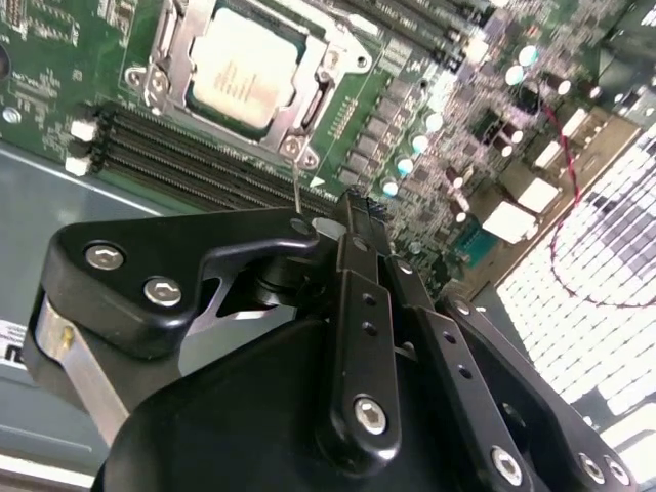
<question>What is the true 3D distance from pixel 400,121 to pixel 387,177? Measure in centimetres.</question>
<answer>About 3 centimetres apart.</answer>
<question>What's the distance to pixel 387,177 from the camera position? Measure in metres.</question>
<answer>About 0.22 metres.</answer>
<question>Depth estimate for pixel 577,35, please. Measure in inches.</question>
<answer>I'd say 7 inches.</answer>
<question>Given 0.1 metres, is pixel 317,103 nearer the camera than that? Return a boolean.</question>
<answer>false</answer>
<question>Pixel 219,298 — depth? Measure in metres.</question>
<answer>Roughly 0.10 metres from the viewpoint.</answer>
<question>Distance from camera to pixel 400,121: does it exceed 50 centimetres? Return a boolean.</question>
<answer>false</answer>
